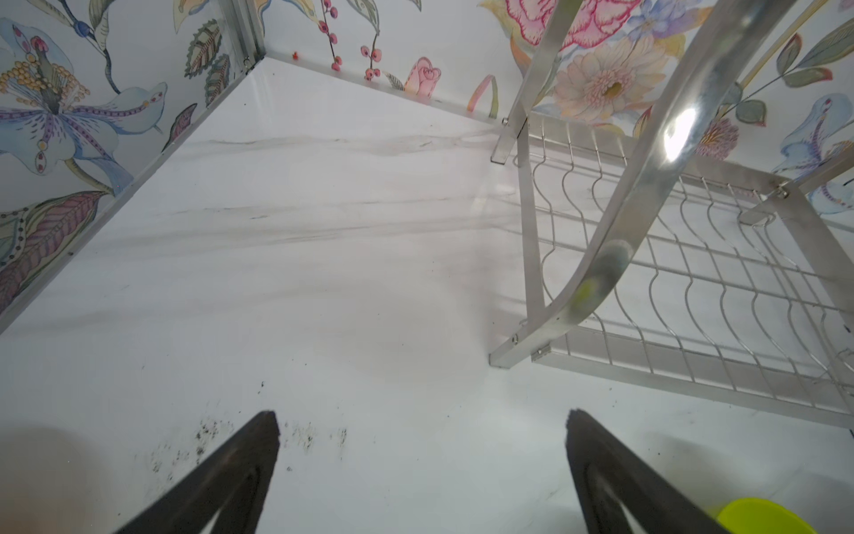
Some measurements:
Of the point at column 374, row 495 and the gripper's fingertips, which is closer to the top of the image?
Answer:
the gripper's fingertips
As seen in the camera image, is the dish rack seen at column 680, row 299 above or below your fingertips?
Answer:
above
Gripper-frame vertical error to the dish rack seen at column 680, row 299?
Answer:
10.6 cm down
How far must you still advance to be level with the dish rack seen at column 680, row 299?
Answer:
22.7 cm
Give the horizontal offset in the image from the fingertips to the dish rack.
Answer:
30.3 cm to the right
